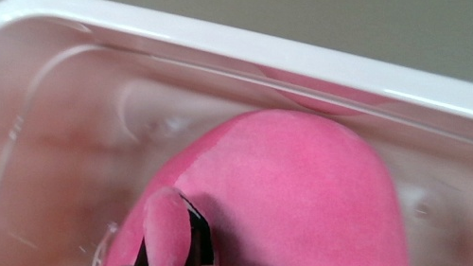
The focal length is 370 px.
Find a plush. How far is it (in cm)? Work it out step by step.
Pixel: (295, 196)
Edge pixels: (121, 226), (403, 226)
Size in the image = 403 - 121 = 282 px
Actual size: about 14.1 cm
Distance = focal length * actual size / size in the image = 370 * 14.1 / 282 = 18.5 cm
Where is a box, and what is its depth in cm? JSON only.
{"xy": [64, 97], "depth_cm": 23.1}
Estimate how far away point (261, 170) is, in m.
0.19
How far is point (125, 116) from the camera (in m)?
0.29
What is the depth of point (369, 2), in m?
0.26
